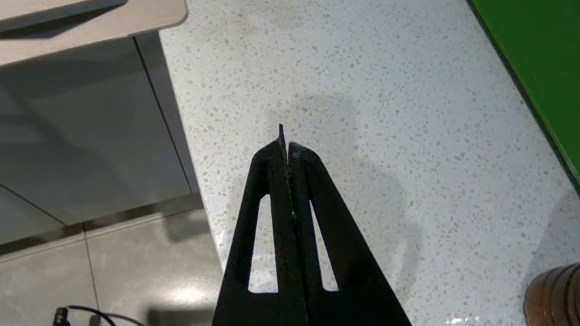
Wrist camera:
What's the camera's distance to the surface at <284, 66>? Use a full sentence. In this image, the depth of the surface at <284, 66> is roughly 36.5 centimetres.
From where this photo was taken, how far away is the surface at <344, 49>? Use a full sentence. Seen from the camera, the surface at <344, 49> lies at a depth of 37.7 centimetres.
What distance is the surface at <200, 151> from the camera at? Use a full sentence. Measured from the camera, the surface at <200, 151> is 33.3 centimetres away.
Depth of the surface at <210, 282> from the viewer? Use a full sentence. The distance from the camera to the surface at <210, 282> is 103.8 centimetres.
Is it more than 50 centimetres from the camera to the surface at <161, 301>? Return a boolean. True
Where along the depth axis is the surface at <312, 25>, counting from the camera? Tell me briefly. The camera depth at the surface at <312, 25> is 38.2 centimetres.
How far is the surface at <161, 301> to the surface at <284, 66>? Use a full sentence. The estimated distance from the surface at <284, 66> to the surface at <161, 301> is 81.1 centimetres.
Along the viewing direction, how far away is the surface at <576, 156>? Use a full sentence. Looking through the camera, the surface at <576, 156> is about 35.5 centimetres away.
